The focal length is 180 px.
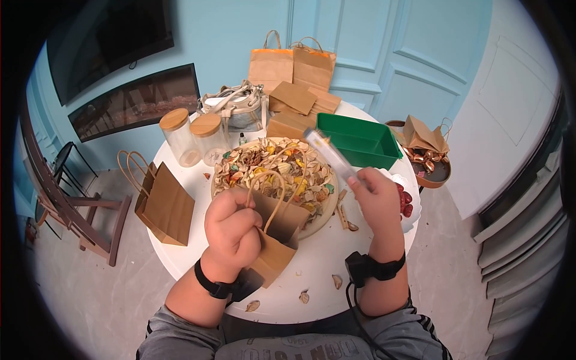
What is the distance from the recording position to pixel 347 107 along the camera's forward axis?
731 mm

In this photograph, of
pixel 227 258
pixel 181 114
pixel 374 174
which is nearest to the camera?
pixel 227 258

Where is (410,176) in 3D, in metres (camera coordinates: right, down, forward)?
(0.374, 0.016, 0.506)

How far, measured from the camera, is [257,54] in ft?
2.325

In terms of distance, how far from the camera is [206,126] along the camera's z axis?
1.315 feet

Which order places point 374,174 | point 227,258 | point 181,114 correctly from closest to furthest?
point 227,258
point 374,174
point 181,114

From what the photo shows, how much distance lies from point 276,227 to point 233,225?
113 mm

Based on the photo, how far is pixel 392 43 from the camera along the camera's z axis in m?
0.682

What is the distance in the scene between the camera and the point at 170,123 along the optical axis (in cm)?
36.9

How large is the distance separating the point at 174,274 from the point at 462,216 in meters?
1.754

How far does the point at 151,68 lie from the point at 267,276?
3.228 ft

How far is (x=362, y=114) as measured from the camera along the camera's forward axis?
0.706m

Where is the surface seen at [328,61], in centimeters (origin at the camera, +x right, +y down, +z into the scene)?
(13.3, -42.6, 61.4)

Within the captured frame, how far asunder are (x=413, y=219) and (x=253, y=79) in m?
0.806

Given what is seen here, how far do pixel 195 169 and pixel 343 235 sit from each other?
42.8 centimetres

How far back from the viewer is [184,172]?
0.463m

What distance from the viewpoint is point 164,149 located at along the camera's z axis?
518 millimetres

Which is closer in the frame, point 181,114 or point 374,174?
point 374,174

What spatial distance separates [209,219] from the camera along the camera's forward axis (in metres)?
0.184

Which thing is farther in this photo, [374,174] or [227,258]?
[374,174]

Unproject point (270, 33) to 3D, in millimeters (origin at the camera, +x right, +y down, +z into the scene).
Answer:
(-105, -604, 635)

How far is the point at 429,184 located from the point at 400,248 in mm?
663
